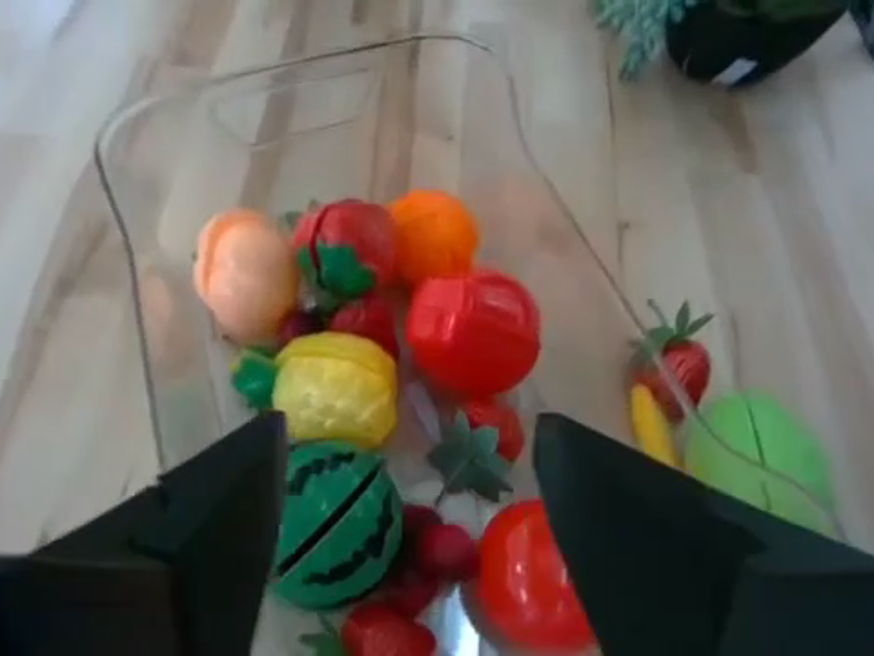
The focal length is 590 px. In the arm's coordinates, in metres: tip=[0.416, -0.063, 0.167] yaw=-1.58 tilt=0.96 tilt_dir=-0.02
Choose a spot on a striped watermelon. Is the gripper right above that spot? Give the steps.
Striped watermelon: pixel (337, 522)
Going straight down, the gripper lands at: (386, 572)
Error right in the picture ≈ -0.016 m
Error up in the picture ≈ 0.014 m
Picture right, in the arm's axes = (cos(yaw), sin(yaw)) = (cos(-1.58), sin(-1.58)) = (-0.009, -1.000)
Picture up, in the arm's axes = (-sin(yaw), cos(yaw)) = (1.000, -0.009)
Move = error right × picture right + error up × picture up = -0.016 × (-0.009, -1.000) + 0.014 × (1.000, -0.009) = (0.014, 0.016) m
Goal = tip + move = (0.416, -0.063) + (0.014, 0.016) = (0.430, -0.047) m
Length of the move = √(0.014² + 0.016²) = 0.021 m
Lined up (within 0.02 m)? 0.021 ≥ 0.02, so no
